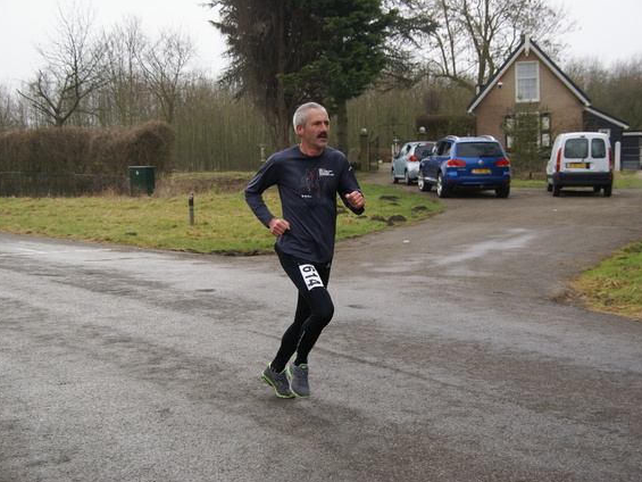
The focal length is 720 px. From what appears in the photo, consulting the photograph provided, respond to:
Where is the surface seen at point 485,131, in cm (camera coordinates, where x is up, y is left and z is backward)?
(642, -965, -4235)

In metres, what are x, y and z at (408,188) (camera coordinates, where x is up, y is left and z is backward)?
(2.11, -3.49, -28.85)

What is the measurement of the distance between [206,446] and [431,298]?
5.17 metres

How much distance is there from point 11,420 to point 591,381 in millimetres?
3905

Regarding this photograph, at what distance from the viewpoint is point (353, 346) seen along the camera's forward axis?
6289 mm

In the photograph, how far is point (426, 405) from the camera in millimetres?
4645

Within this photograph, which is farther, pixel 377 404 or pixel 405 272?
pixel 405 272

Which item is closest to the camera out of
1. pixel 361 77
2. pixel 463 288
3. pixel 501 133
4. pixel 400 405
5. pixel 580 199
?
pixel 400 405

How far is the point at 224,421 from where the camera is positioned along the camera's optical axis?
14.3 ft

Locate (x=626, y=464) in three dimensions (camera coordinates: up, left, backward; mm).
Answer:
(-1131, -1548, -3663)

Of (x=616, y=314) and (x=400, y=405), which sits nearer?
(x=400, y=405)

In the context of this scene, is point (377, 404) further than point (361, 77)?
No

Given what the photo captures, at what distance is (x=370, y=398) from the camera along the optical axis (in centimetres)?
479

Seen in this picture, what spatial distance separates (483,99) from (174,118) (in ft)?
70.6

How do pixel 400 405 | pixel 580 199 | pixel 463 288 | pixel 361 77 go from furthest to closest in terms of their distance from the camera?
pixel 361 77, pixel 580 199, pixel 463 288, pixel 400 405

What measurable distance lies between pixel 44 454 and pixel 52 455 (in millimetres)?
52

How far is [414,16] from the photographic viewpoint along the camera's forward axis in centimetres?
3678

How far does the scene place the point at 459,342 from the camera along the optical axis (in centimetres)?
642

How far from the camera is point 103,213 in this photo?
73.1 feet

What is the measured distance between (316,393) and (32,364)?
92.9 inches

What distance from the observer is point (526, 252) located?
41.8 ft

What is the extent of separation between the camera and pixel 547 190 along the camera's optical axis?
85.3 feet

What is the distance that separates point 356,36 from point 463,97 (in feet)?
81.7
